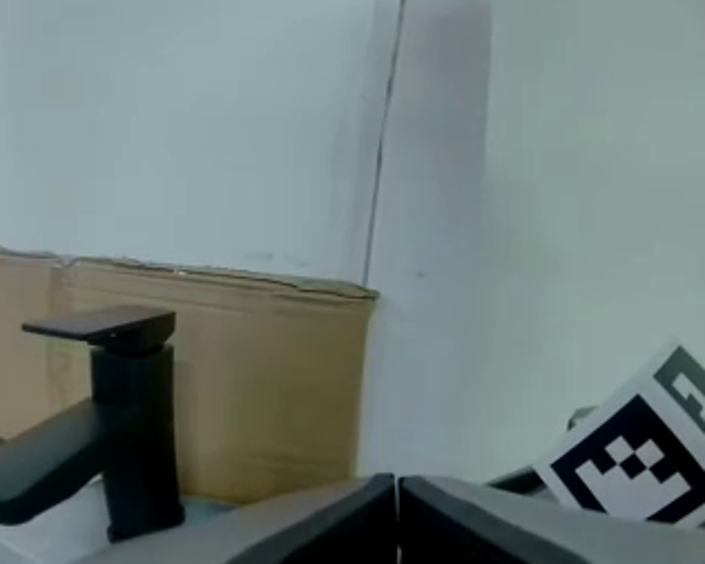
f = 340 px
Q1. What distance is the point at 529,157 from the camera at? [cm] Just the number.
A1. 54.6

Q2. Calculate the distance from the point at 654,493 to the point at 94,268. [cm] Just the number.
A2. 44.8

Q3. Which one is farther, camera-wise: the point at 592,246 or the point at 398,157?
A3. point at 592,246

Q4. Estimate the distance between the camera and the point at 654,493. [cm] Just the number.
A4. 8.4

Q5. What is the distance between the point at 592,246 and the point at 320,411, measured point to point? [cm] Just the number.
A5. 57.1

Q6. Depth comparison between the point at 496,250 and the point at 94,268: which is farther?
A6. point at 496,250

